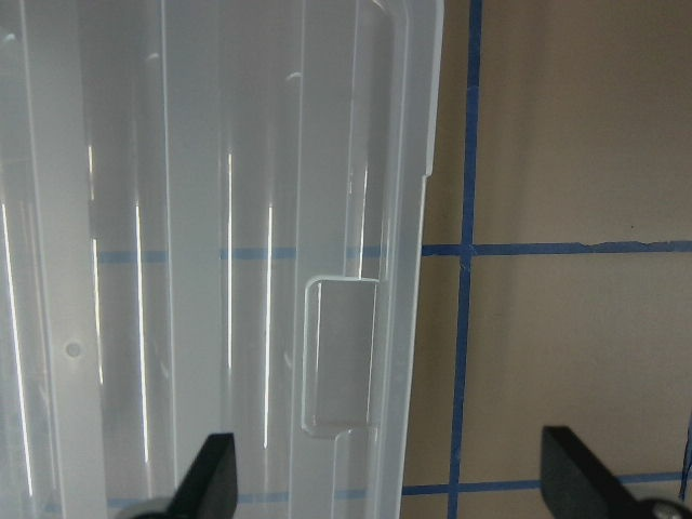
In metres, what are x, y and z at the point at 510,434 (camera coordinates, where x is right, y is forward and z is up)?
(0.153, 0.484, -0.172)

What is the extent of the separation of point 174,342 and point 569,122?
0.391 meters

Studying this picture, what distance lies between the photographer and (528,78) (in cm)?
41.4

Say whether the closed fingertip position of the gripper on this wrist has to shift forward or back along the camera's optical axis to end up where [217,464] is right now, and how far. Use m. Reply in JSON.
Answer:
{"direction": "back", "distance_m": 0.033}

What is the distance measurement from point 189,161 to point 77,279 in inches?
5.44

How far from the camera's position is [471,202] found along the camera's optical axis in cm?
43.3

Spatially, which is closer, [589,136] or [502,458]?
[589,136]

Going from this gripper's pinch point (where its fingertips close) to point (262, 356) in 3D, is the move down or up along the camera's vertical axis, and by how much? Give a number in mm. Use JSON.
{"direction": "down", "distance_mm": 30}

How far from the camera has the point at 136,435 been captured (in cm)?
45.7

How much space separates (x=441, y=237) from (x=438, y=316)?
7.3 centimetres

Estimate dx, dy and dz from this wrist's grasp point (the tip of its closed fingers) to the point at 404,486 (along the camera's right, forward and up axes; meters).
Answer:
(0.040, 0.328, -0.165)

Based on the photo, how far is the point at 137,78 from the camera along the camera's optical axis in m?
0.393

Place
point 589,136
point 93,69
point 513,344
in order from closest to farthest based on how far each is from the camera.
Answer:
point 93,69 < point 589,136 < point 513,344

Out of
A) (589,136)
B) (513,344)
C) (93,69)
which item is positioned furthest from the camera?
(513,344)

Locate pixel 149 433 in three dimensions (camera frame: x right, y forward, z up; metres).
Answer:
(-0.186, 0.458, -0.162)

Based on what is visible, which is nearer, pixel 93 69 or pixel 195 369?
pixel 93 69

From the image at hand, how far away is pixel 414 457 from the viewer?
19.00 inches

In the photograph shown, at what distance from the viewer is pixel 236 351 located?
447 mm

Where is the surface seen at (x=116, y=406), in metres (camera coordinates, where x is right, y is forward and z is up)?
(-0.213, 0.449, -0.135)

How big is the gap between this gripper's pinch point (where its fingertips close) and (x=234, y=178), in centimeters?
30.5

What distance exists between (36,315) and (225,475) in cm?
37.2

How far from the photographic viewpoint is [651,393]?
48.4 centimetres

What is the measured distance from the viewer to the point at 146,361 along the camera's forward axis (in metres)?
0.443

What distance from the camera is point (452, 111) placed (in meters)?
0.416

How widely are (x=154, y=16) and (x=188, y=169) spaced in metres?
0.118

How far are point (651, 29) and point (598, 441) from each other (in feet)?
1.246

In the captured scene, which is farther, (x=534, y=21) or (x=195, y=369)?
(x=195, y=369)
